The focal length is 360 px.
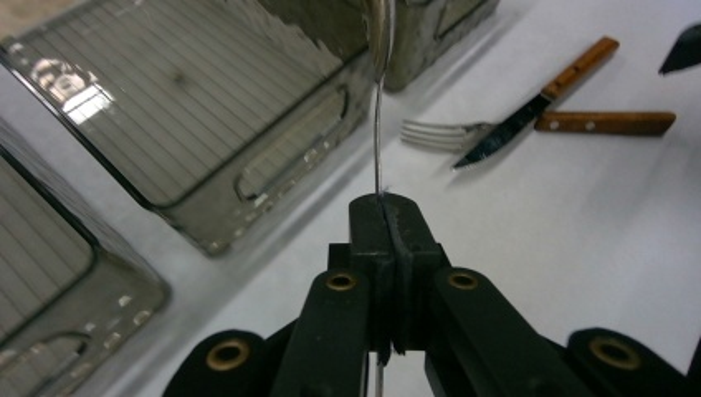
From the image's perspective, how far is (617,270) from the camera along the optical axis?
222 mm

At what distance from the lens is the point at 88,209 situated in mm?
216

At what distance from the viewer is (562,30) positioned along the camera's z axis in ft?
1.035

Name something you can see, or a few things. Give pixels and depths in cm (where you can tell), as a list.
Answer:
- thin metal utensil [377, 124]
- wood-handled knife [513, 128]: 25.0 cm

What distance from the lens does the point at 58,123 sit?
0.250 metres

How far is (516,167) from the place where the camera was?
252 mm

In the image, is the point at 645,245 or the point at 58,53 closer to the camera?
the point at 645,245

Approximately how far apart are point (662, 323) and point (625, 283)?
0.027 m

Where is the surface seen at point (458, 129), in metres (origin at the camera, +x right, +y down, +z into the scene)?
(0.079, -0.050, 0.261)

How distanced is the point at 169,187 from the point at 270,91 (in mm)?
100

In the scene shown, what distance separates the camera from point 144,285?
175mm

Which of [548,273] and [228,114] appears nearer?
[548,273]

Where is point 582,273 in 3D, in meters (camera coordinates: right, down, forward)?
(0.144, 0.046, 0.220)

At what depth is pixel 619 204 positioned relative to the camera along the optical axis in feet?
0.796

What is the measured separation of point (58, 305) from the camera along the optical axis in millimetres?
132

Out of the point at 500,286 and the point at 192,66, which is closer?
the point at 500,286

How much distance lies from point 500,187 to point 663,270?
110mm

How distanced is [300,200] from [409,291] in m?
0.165
